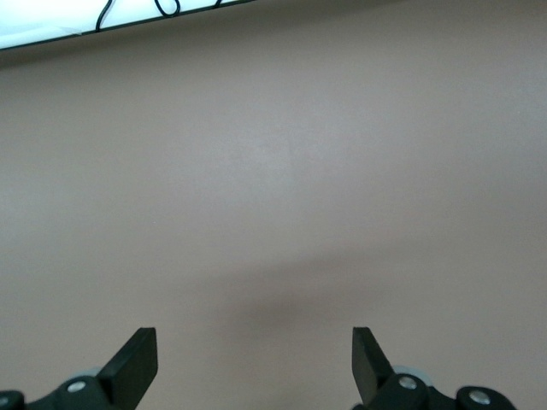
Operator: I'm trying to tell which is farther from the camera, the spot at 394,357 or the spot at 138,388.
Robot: spot at 394,357
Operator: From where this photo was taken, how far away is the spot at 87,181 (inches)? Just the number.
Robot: 23.8
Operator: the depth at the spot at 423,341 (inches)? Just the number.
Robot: 23.6
